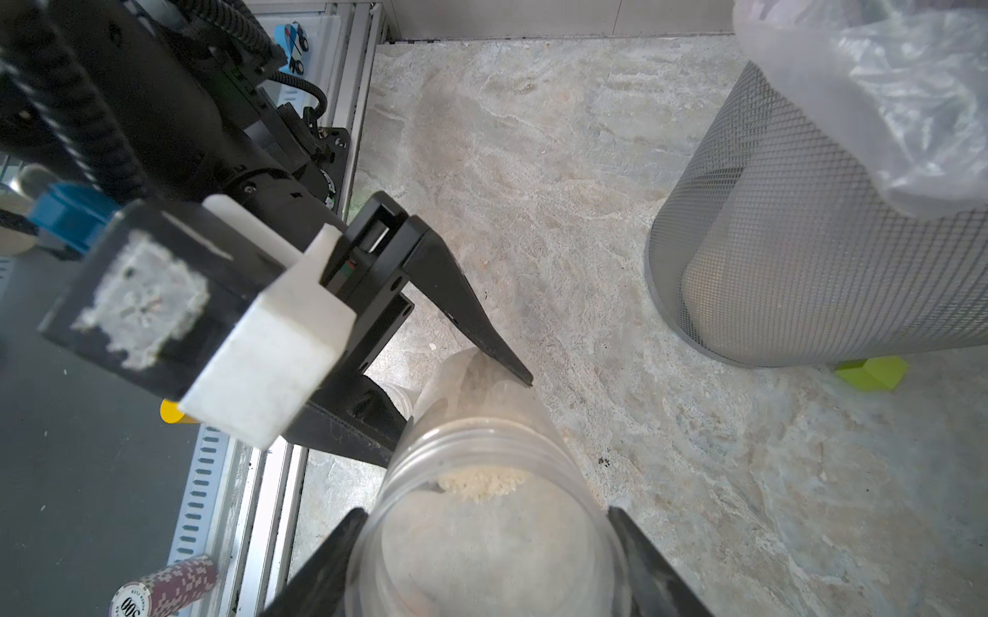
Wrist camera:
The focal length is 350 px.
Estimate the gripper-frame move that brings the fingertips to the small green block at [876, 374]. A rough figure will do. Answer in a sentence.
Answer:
It's 378 millimeters right, 96 millimeters down and 218 millimeters forward in the gripper's frame.
